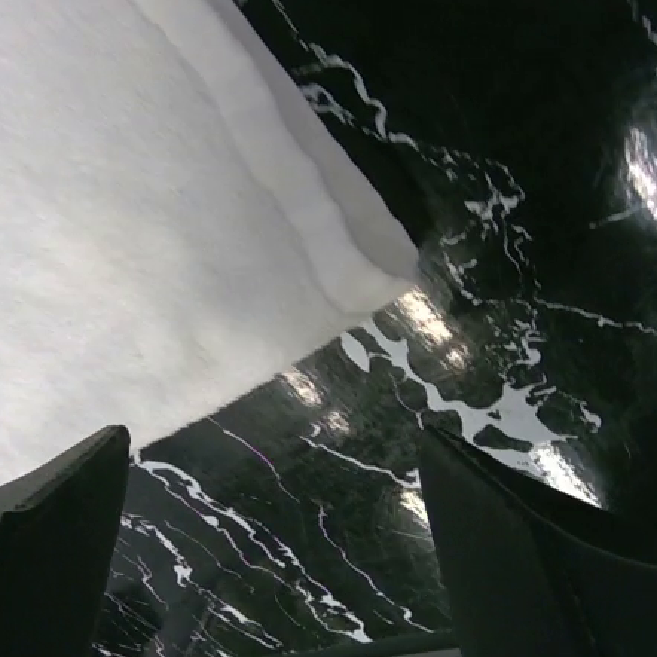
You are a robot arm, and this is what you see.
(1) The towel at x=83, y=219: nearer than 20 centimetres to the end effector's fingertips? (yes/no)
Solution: Yes.
